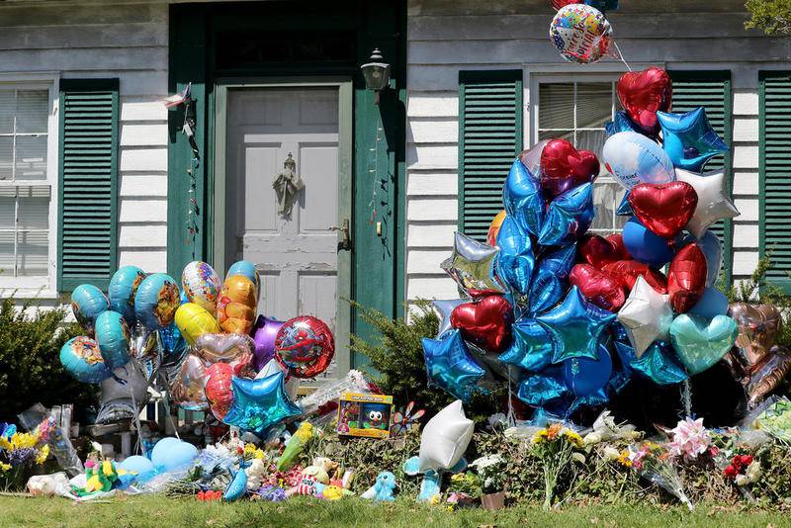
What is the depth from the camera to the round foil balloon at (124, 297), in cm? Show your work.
Opposite edges: (139, 268), (126, 320)
True size parallel to the image plane ≈ 34.9 cm
Apparent size = √((139 - 126)² + (320 - 268)²) = 54 px
Focal length ≈ 2160 px
Distance from the camera = focal length × true size / apparent size = 2160 × 34.9 / 54 = 1396.0 cm
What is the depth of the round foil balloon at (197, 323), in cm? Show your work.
Opposite edges: (178, 306), (195, 342)
True size parallel to the image plane ≈ 25.1 cm
Apparent size = √((195 - 178)² + (342 - 306)²) = 40 px
Distance from the camera = focal length × true size / apparent size = 2160 × 25.1 / 40 = 1355.4 cm
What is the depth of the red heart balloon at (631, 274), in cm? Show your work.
Opposite edges: (604, 272), (664, 276)
True size parallel to the image plane ≈ 33.9 cm
Apparent size = √((664 - 604)² + (276 - 272)²) = 60 px
Distance from the camera = focal length × true size / apparent size = 2160 × 33.9 / 60 = 1220.4 cm
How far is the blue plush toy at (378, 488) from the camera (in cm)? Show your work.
Opposite edges: (360, 495), (394, 495)
True size parallel to the image plane ≈ 19.0 cm
Apparent size = 394 - 360 = 34 px
Distance from the camera = focal length × true size / apparent size = 2160 × 19.0 / 34 = 1207.1 cm
